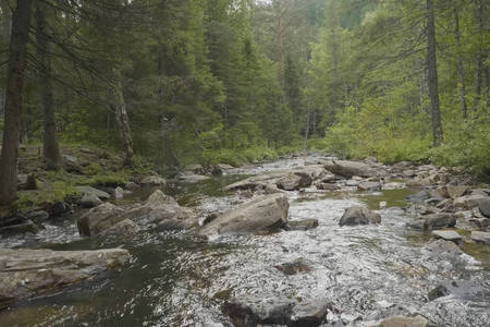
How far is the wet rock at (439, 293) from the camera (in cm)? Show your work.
Edges: (426, 295), (447, 288)
Physical size: about 24.1 cm
Size in the image = sqrt((447 - 426)^2 + (295 - 288)^2) = 22 px
Focal length: about 310 px
Depth = focal length * physical size / size in the image = 310 * 24.1 / 22 = 339.6 cm
